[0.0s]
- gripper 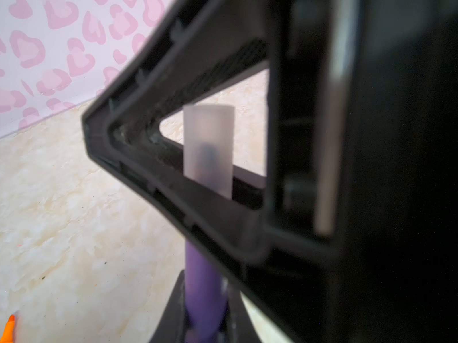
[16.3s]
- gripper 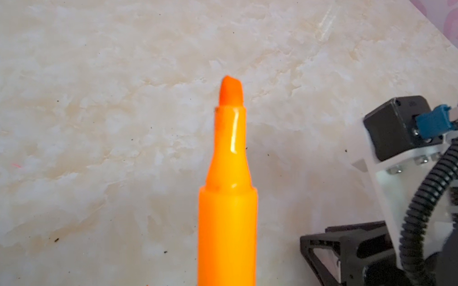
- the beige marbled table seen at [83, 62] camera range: 12.7 inches
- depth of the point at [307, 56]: 16.9 inches
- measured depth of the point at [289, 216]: 11.5 inches
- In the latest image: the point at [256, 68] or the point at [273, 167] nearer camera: the point at [273, 167]
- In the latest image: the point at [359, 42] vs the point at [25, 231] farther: the point at [359, 42]
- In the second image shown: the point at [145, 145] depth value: 11.5 inches
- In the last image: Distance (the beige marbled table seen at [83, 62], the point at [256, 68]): 8.0 inches
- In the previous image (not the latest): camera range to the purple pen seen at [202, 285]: 2.4 inches
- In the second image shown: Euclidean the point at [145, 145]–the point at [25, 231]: 4.5 inches
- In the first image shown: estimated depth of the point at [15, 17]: 12.7 inches
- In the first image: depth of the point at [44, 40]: 14.6 inches
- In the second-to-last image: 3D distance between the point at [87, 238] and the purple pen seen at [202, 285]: 12.0 inches
